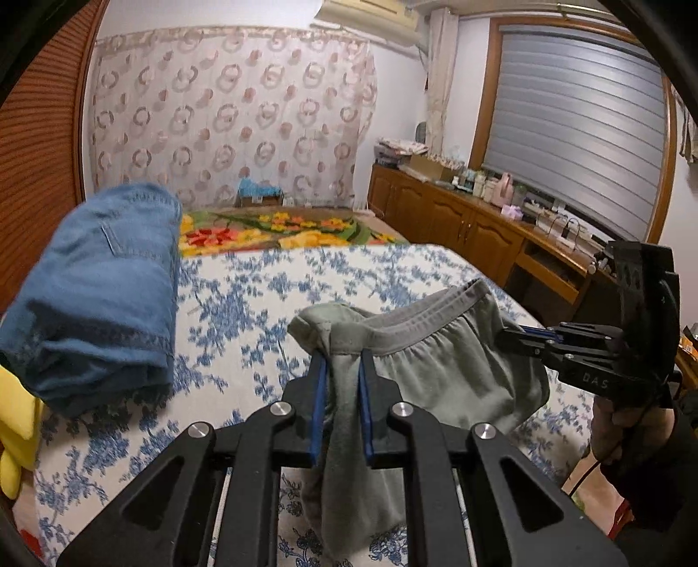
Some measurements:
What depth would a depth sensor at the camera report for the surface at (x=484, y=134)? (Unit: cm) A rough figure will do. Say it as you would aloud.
One hundred sixty-three centimetres
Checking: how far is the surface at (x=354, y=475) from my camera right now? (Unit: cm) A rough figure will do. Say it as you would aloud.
Ten centimetres
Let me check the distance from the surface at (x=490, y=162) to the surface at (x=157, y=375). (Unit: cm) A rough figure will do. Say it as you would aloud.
Two hundred thirty centimetres
